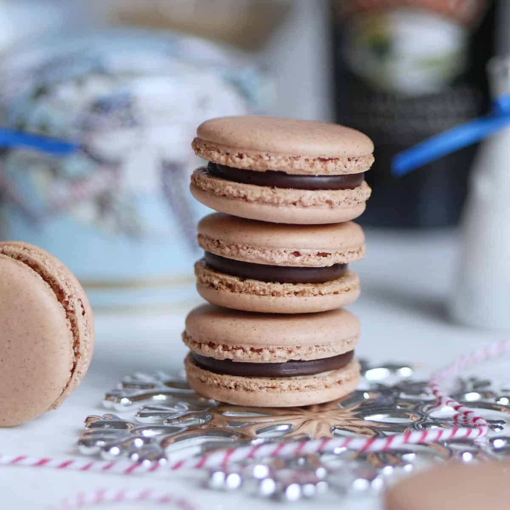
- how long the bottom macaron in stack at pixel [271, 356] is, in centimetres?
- 4.3 cm
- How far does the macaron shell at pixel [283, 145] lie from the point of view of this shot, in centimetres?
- 29.0 cm
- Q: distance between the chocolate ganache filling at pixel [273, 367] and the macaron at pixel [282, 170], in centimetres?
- 5.1 cm
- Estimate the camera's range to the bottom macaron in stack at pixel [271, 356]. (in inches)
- 11.8 in
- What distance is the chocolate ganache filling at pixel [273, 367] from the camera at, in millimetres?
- 304 mm
